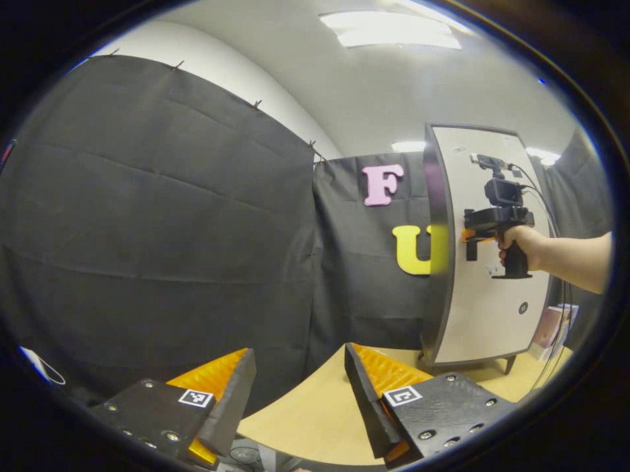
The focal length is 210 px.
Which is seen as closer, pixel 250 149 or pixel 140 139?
pixel 140 139

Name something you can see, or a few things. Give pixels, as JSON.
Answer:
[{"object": "wooden table", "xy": [322, 410]}, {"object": "pale cabinet door", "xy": [483, 314]}]

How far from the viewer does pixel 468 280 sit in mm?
425

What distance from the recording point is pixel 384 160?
1374mm

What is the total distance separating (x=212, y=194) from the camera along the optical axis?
2.453 ft

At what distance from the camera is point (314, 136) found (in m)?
2.500

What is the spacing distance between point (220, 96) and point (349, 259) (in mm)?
1217

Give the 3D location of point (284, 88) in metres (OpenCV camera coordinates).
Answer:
(-0.318, -2.106, 1.983)

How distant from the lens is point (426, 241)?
3.509 ft

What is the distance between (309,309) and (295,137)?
51.35 inches

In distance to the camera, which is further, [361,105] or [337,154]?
[337,154]

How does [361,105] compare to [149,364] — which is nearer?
[149,364]

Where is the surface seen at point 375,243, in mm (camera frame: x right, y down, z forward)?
(342, 48, 1157)

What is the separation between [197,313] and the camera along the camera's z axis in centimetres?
64.7

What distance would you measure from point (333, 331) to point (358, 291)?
29.5 cm

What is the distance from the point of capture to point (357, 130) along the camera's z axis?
273.4 centimetres

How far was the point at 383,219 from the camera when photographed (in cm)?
120.8

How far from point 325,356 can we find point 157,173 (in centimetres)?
129.9
